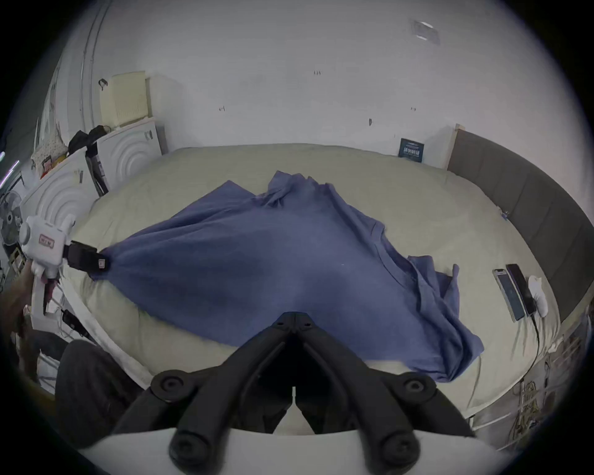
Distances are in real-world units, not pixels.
Prompt: What's the length of the vector from the point at (390, 219) to the point at (178, 326)? Round it.
Response: The actual distance between the point at (390, 219) and the point at (178, 326) is close to 43 cm.

Prompt: What's the length of the vector from the point at (267, 160) to the point at (397, 224)? Round it.
Response: The actual distance between the point at (267, 160) and the point at (397, 224) is close to 54 cm.

Prompt: What's the length of the vector from the point at (349, 243) to the point at (217, 348)? Round it.
Response: The actual distance between the point at (349, 243) and the point at (217, 348) is close to 24 cm.

Prompt: which is deeper the point at (192, 225) or the point at (390, 219)
Response: Of the point at (192, 225) and the point at (390, 219), the one with the larger depth is the point at (390, 219).

Prompt: Give me the range from the camera to the point at (178, 326). Round it.
Response: Relative to the camera, the point at (178, 326) sits at a depth of 17 cm.

Prompt: depth of the point at (267, 160) relative to the point at (349, 243), how much more
Round it.
Response: Taking the point at (349, 243) as the reference, the point at (267, 160) is farther away by 38 cm.

Prompt: When you look at this picture and think about how far things are from the camera, which would you say is nearer, the point at (217, 348) or the point at (397, 224)?
Response: In the comparison between the point at (217, 348) and the point at (397, 224), the closer to the camera is the point at (217, 348).

